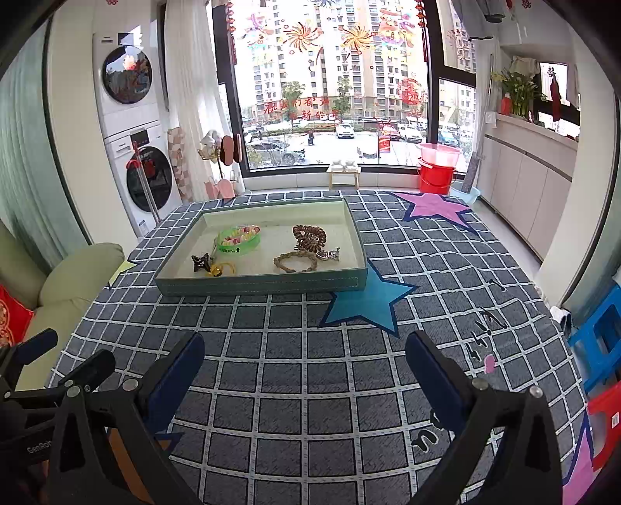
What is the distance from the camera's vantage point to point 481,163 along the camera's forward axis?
1.564 m

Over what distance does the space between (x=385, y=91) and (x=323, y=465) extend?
226.5 cm

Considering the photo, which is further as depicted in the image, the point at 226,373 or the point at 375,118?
the point at 375,118

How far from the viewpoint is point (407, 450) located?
0.139 meters

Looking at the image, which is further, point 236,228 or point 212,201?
point 212,201

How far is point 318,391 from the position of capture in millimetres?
197

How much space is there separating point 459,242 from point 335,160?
67.90 inches

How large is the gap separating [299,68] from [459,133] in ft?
5.043

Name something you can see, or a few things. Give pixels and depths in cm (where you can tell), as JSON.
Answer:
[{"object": "bead bracelet", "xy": [238, 239]}, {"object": "braided bracelet", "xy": [295, 261]}, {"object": "teal tray", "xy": [260, 288], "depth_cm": 29.3}, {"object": "yellow cord", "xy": [219, 268]}, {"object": "brown coil hair tie", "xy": [310, 237]}, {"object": "silver charm", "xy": [330, 255], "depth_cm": 34.9}]

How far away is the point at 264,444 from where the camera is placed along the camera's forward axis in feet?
0.518

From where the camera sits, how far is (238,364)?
224mm

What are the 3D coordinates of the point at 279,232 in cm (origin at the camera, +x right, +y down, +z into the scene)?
(-4.4, -5.7, 41.6)

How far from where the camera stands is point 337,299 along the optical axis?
11.32 inches

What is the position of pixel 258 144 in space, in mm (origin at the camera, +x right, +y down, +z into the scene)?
(-424, -1121, 1995)

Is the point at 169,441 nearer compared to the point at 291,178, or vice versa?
the point at 169,441

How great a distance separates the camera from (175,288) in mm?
298

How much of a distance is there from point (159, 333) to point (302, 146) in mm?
2086

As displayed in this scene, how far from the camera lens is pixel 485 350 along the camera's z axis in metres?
0.196
